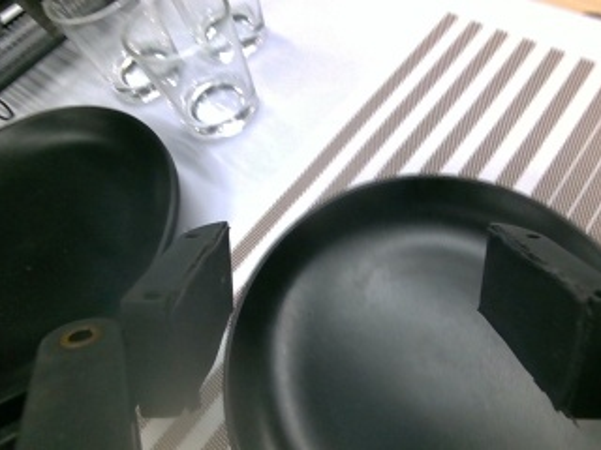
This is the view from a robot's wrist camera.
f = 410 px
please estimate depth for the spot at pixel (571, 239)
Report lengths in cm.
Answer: 20.9 cm.
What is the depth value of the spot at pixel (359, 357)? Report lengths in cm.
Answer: 22.0 cm.
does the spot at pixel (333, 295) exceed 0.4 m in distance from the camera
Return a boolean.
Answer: False
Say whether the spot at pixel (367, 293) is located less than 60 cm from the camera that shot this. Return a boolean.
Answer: True
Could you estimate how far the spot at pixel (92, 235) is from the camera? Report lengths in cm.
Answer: 28.1 cm.
